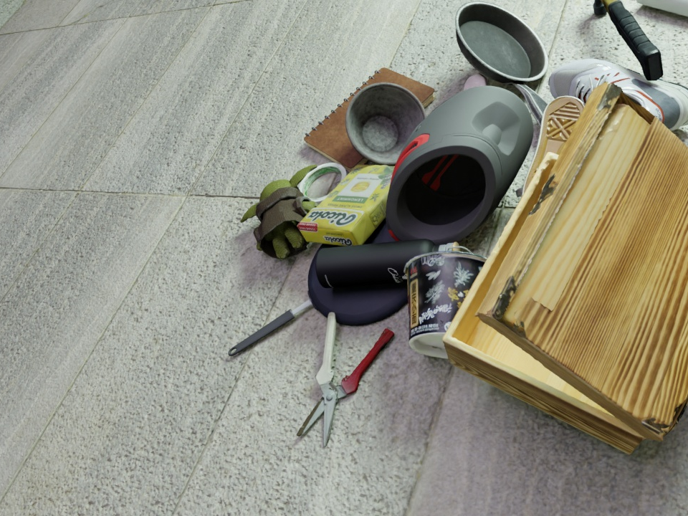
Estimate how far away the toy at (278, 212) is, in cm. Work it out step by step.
Edges: (316, 166), (258, 249)
Physical span ≈ 17.5 cm
Apparent span = √((316 - 258)² + (249 - 166)²) = 101 px
Focal length ≈ 660 px
Distance from the camera = focal length · physical span / apparent span = 660 · 17.5 / 101 = 114.4 cm
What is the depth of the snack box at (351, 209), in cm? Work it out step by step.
Edges: (313, 243), (392, 166)
Physical span ≈ 18.0 cm
Apparent span = √((392 - 313)² + (243 - 166)²) = 110 px
Distance from the camera = focal length · physical span / apparent span = 660 · 18.0 / 110 = 108.0 cm
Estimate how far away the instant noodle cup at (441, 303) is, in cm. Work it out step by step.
Edges: (462, 246), (421, 354)
Physical span ≈ 15.4 cm
Apparent span = √((462 - 421)² + (354 - 246)²) = 116 px
Distance from the camera = focal length · physical span / apparent span = 660 · 15.4 / 116 = 87.6 cm
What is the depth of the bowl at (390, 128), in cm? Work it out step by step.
Edges: (406, 89), (362, 156)
Physical span ≈ 14.3 cm
Apparent span = √((406 - 362)² + (156 - 89)²) = 80 px
Distance from the camera = focal length · physical span / apparent span = 660 · 14.3 / 80 = 118.0 cm
